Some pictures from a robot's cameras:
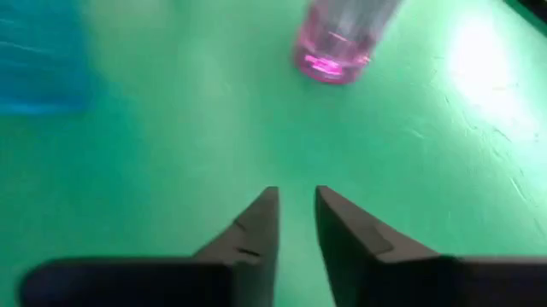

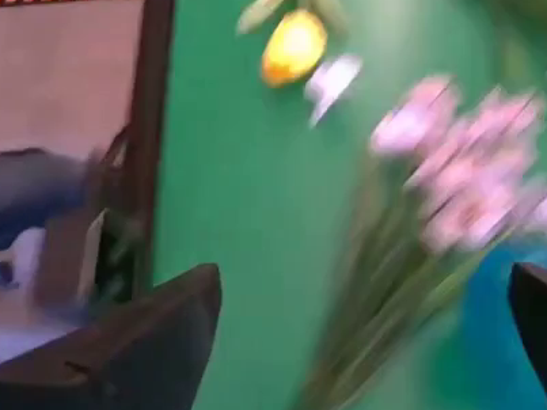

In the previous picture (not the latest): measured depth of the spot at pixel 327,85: 248 mm
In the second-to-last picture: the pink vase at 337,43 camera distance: 205 mm
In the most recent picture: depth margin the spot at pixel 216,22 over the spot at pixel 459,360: 117 mm
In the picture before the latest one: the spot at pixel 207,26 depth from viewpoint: 267 mm
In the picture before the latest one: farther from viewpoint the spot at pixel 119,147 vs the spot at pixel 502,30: the spot at pixel 502,30
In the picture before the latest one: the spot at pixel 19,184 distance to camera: 173 mm
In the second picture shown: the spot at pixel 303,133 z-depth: 276 mm
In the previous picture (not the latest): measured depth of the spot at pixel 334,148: 216 mm
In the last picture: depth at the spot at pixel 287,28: 273 mm
